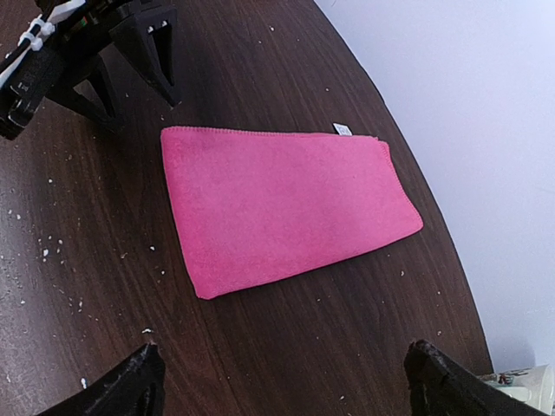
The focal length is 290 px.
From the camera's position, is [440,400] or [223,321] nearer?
[440,400]

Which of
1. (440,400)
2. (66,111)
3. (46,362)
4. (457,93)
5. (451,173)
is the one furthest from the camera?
(451,173)

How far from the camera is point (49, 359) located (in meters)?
0.15

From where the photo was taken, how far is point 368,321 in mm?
295

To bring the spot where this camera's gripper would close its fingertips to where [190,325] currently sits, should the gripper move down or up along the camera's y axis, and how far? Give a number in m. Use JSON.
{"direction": "down", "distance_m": 0.040}

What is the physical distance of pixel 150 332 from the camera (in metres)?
0.20

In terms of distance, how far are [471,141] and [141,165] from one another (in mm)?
442

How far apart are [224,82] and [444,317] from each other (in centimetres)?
43.2

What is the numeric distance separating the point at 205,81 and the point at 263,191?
0.15 meters

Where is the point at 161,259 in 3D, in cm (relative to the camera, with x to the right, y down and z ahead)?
(-9.7, 4.3, 22.3)

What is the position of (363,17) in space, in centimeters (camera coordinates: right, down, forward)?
(15.6, -35.9, 46.7)

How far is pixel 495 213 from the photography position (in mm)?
368

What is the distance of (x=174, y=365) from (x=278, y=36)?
455 millimetres

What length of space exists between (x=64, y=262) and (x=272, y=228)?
0.597 ft

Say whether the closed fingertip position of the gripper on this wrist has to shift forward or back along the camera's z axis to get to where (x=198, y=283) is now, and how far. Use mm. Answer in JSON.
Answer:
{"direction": "forward", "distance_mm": 124}

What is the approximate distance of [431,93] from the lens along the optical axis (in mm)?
412

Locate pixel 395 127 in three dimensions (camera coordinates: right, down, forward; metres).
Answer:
(0.196, -0.135, 0.468)

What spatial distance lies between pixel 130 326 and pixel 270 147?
0.21 m

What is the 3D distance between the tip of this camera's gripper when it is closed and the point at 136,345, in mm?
156

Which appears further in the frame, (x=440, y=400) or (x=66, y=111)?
(x=66, y=111)

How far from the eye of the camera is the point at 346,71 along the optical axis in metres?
0.46

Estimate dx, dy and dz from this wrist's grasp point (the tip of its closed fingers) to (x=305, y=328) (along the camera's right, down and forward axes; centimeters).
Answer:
(2.1, 6.0, 16.7)

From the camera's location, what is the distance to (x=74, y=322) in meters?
0.17

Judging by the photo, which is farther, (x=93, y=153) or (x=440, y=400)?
(x=93, y=153)

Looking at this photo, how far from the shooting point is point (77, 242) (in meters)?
0.19

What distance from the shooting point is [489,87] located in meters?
0.33

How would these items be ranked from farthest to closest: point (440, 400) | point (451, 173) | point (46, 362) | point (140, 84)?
point (451, 173) > point (140, 84) > point (46, 362) > point (440, 400)
